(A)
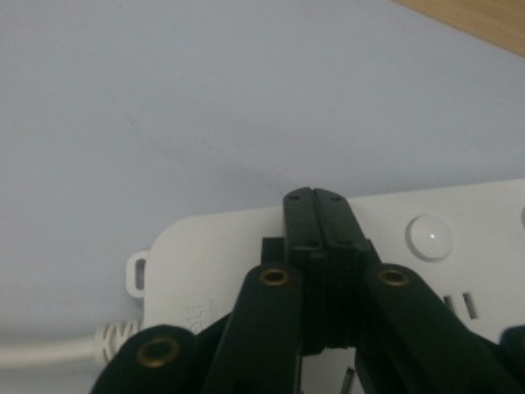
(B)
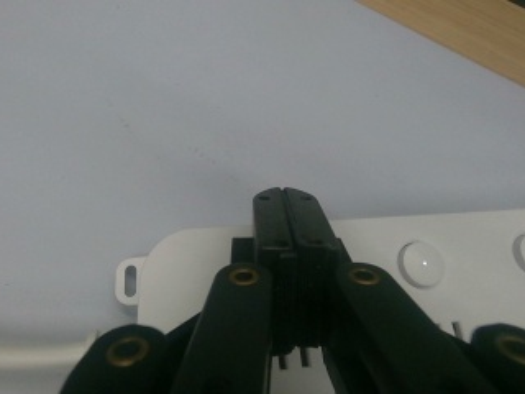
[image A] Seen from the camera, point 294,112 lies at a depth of 17 centimetres.
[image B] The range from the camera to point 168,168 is 15 centimetres.
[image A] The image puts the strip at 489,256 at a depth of 12 centimetres.
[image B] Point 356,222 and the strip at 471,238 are 4 centimetres apart.
